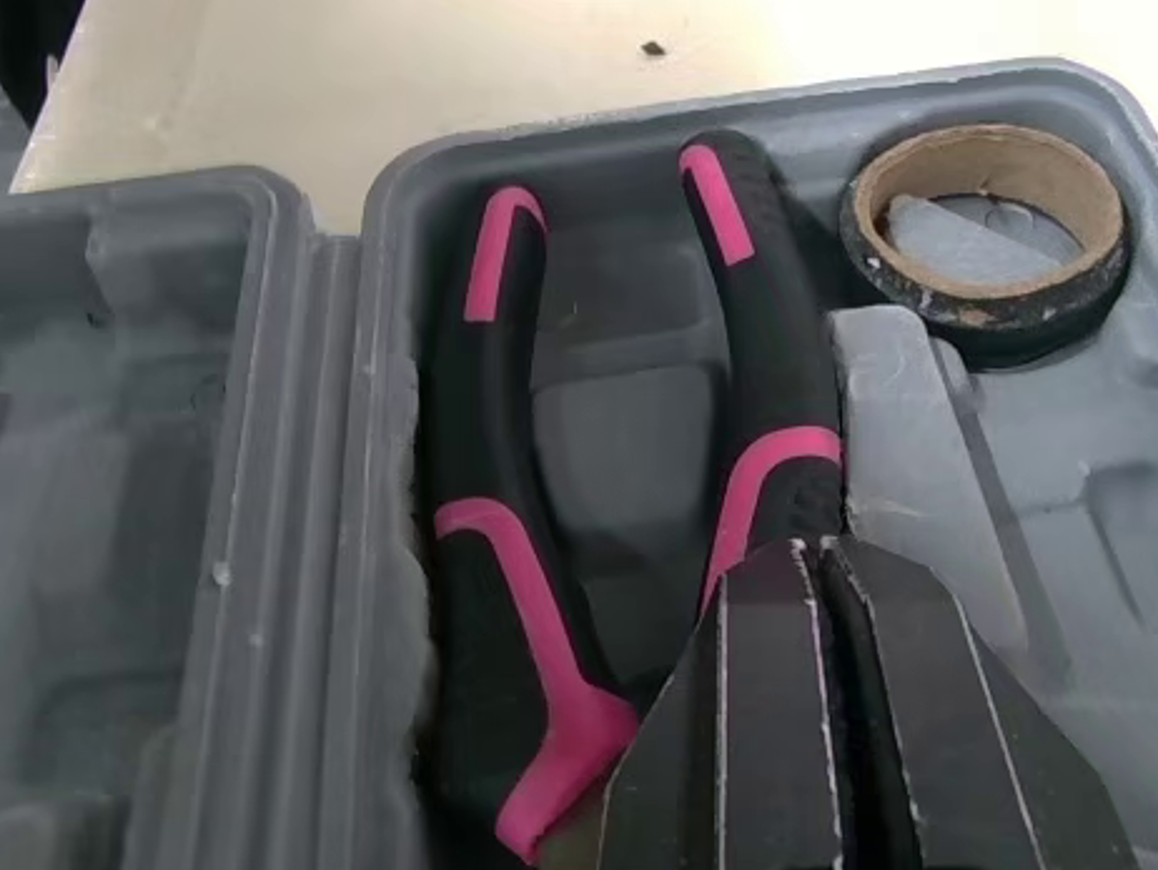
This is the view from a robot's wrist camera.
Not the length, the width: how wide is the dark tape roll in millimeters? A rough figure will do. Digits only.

40

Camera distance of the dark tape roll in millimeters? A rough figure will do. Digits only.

131

